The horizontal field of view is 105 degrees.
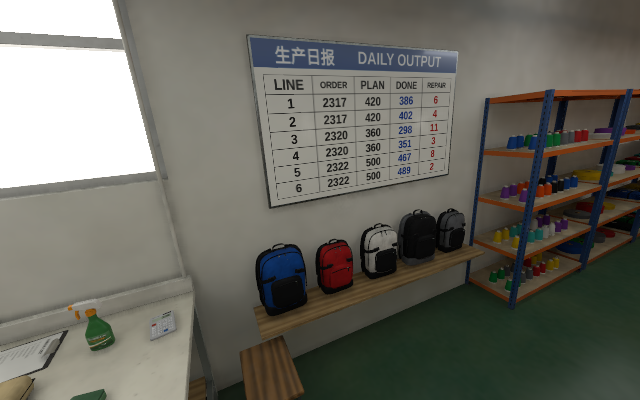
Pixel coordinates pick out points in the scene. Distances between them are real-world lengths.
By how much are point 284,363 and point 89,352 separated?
85.8 centimetres

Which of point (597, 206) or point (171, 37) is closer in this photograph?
point (171, 37)

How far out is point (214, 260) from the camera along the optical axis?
144.3cm

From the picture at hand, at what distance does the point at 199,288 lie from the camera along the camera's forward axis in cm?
144.4

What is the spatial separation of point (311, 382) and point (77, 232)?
5.305 ft

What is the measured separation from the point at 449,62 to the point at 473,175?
0.999m

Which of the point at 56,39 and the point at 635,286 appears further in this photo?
the point at 635,286

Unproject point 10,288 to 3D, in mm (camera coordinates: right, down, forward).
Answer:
(-1386, 396, 1099)

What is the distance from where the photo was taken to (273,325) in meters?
1.453

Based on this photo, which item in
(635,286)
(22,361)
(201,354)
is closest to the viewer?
(22,361)

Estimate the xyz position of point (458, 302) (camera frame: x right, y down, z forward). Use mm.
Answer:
(1298, 961, 2300)

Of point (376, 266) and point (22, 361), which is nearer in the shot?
point (22, 361)

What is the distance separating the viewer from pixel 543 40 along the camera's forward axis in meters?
2.196

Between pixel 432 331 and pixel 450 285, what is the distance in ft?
2.120

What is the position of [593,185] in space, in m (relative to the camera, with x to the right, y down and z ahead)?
(2.631, -0.140, 2.360)

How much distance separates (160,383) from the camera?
34.28 inches

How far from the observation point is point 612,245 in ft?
9.473

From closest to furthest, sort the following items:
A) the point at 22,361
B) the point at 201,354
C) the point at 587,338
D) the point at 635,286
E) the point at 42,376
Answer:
the point at 42,376
the point at 22,361
the point at 201,354
the point at 587,338
the point at 635,286

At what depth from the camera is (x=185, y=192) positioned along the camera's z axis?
51.11 inches

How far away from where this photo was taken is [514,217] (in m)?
2.667

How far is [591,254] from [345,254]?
307.0 centimetres

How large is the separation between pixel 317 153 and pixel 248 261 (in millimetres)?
800

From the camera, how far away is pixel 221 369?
162.6cm
